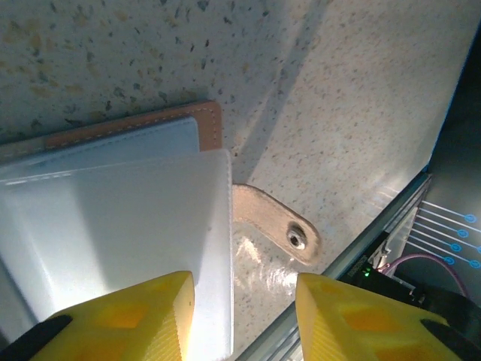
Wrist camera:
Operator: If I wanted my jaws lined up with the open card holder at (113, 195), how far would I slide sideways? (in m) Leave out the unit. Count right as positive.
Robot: -0.041
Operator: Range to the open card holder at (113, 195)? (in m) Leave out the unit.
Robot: 0.091
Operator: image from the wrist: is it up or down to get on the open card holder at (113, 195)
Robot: up
